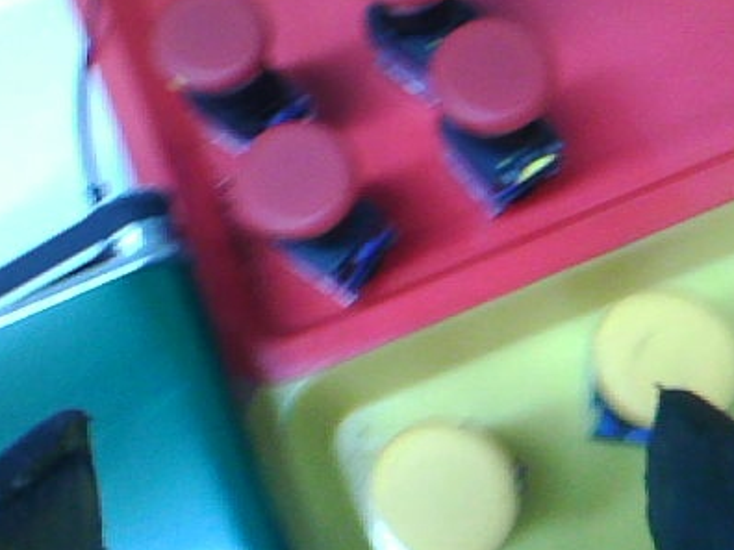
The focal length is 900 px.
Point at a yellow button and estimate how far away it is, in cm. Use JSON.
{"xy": [658, 339], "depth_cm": 24.0}
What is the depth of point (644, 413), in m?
0.236
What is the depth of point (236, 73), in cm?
28.5
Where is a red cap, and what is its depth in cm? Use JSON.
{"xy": [291, 191], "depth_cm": 26.6}
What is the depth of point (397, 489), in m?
0.235
